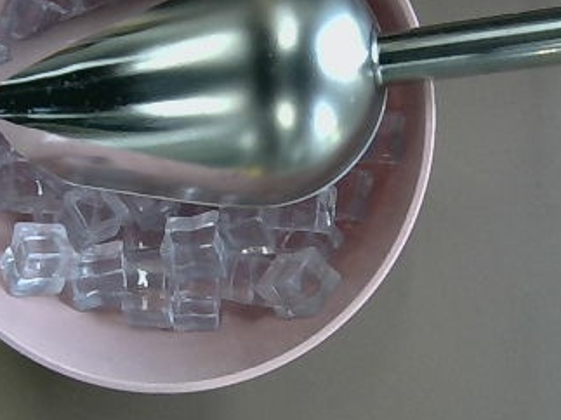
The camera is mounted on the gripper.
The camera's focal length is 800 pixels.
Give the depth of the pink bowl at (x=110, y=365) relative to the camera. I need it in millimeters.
Estimated at 306 mm.
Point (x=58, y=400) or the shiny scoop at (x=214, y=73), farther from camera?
The more distant is point (x=58, y=400).
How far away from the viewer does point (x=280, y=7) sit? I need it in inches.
10.9 in from the camera.
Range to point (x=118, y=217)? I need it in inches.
Point (x=118, y=217) sits about 13.1 in away.
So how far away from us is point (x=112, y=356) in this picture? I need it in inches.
Depth: 12.3 in.
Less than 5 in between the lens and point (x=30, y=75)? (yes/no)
no
